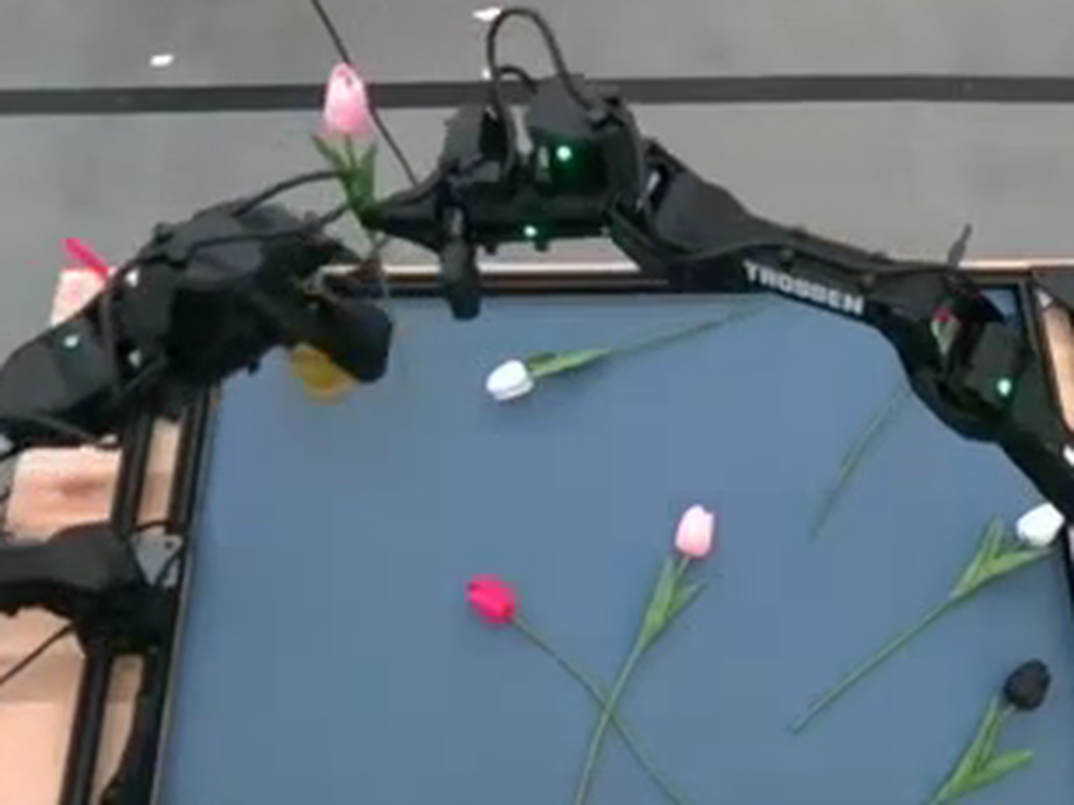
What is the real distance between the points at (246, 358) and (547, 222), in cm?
24.4
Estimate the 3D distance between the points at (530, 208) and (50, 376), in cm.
35.1
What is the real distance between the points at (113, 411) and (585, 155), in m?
0.36
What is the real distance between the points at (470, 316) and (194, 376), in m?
0.20
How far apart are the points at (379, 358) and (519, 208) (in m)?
0.15
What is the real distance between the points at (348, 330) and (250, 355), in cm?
7.1
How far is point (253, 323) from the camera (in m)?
0.79
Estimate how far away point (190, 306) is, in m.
0.71
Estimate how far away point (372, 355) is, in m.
0.82
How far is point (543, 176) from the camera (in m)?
0.85
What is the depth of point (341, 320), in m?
0.82
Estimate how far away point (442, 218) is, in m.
0.85
